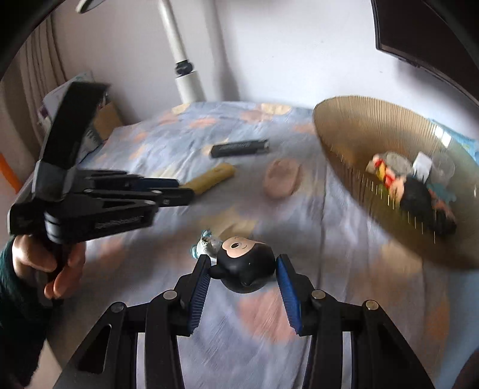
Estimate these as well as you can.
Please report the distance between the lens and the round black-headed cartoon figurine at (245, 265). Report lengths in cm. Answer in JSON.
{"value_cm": 10.3}
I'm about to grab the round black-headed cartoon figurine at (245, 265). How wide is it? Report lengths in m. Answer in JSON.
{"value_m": 0.036}
